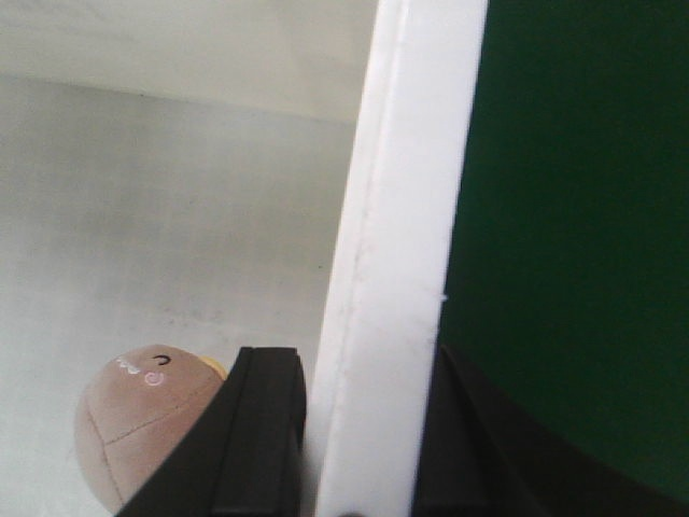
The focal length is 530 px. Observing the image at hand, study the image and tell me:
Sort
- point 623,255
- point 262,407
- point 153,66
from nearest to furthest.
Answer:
point 262,407
point 153,66
point 623,255

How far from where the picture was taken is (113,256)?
33.3 cm

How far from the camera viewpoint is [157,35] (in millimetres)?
259

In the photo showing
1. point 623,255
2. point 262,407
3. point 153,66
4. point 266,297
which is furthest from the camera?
point 623,255

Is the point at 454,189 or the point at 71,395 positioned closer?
the point at 454,189

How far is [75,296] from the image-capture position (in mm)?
331

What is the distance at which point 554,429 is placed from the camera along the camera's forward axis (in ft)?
1.17

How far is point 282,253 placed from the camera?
328 mm

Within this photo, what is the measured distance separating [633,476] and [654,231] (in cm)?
16.2

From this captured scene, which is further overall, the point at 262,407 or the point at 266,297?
the point at 266,297

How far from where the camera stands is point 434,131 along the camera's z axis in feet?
0.33

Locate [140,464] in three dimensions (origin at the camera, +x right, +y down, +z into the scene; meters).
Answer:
(-0.086, 0.098, 0.235)

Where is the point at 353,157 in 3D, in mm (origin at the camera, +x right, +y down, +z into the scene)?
(3, -18, 115)

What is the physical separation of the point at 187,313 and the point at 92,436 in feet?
0.31

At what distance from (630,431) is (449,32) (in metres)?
0.35

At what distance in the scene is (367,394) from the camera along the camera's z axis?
0.290 ft

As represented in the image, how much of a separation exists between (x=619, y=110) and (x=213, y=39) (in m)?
0.29

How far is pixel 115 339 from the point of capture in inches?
12.91

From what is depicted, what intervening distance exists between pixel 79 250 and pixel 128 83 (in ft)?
0.35

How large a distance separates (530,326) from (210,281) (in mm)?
215

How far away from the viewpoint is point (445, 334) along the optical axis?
36.4 centimetres

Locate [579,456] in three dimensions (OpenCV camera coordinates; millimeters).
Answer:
(35, 31, 77)
